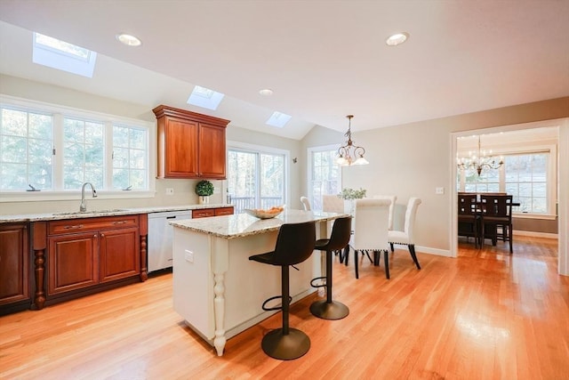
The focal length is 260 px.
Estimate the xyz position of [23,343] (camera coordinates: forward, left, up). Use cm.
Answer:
(200, 202, -119)

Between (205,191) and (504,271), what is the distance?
15.4 ft

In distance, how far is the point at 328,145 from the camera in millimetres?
6355

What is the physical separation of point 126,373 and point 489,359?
2.45 meters

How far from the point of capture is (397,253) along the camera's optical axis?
15.6 feet

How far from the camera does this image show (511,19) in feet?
6.03

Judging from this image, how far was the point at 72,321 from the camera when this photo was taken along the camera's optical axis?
234cm

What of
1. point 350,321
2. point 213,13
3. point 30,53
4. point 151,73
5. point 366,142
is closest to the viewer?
point 213,13

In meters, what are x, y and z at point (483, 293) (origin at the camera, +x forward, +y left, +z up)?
(2.92, -2.24, -1.16)

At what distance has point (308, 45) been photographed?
86.8 inches

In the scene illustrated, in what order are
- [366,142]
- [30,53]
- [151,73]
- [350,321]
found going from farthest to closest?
[366,142] → [151,73] → [30,53] → [350,321]

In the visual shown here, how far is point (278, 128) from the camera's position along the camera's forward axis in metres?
6.03

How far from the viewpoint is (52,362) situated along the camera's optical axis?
179 centimetres

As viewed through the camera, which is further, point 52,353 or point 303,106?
point 303,106

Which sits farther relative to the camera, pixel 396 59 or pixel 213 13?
pixel 396 59

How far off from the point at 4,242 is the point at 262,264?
2441 millimetres

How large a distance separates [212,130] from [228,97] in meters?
0.72

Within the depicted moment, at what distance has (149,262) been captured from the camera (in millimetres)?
3398

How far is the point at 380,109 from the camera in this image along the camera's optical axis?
399 cm

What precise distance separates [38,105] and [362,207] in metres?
4.11

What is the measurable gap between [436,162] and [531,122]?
4.32 ft

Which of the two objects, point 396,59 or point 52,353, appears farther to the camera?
point 396,59

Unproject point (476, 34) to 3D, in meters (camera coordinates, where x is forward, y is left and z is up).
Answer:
(2.03, -1.51, 1.22)
